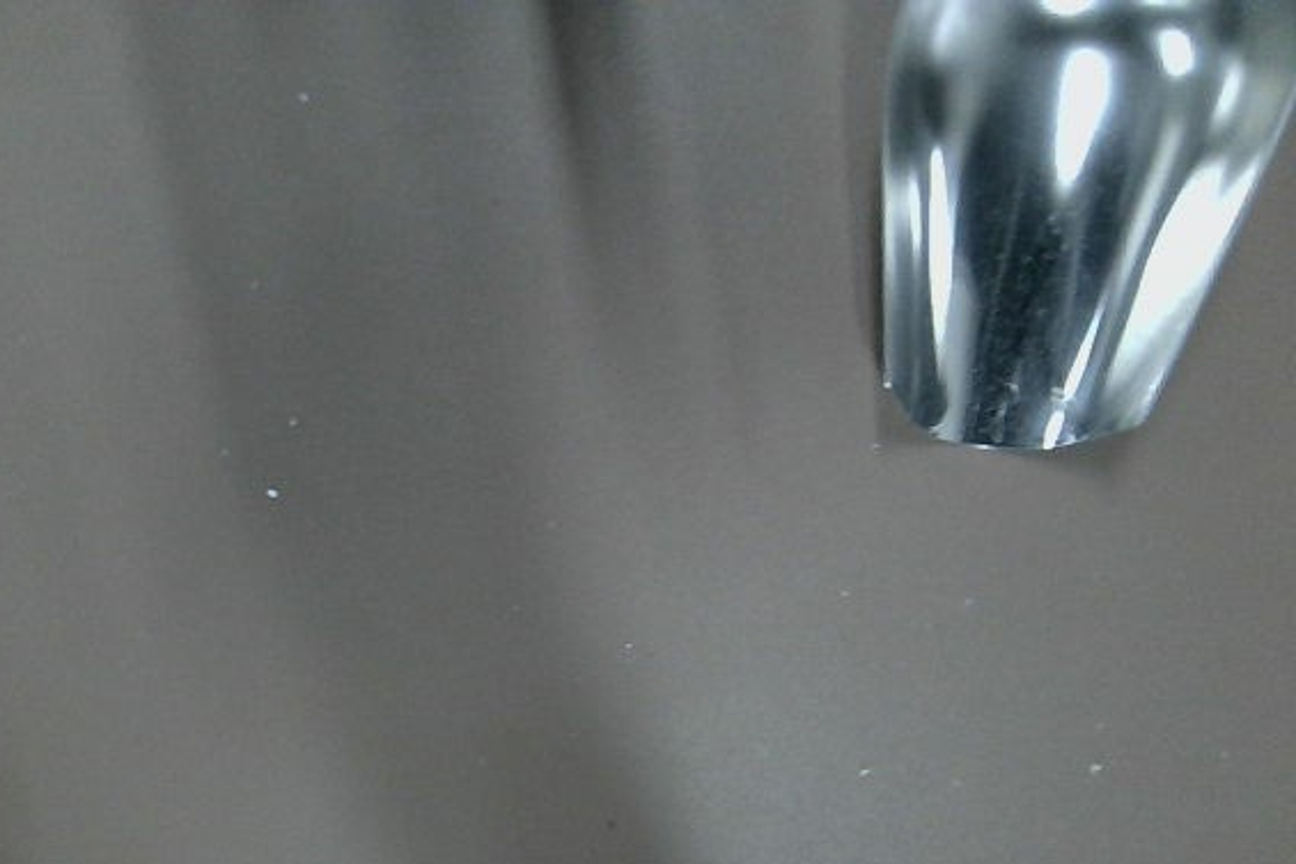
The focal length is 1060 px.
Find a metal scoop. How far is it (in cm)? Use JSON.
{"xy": [1079, 147], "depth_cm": 27.6}
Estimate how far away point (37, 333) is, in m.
0.332
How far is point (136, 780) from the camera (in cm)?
34.9
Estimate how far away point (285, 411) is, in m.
0.328
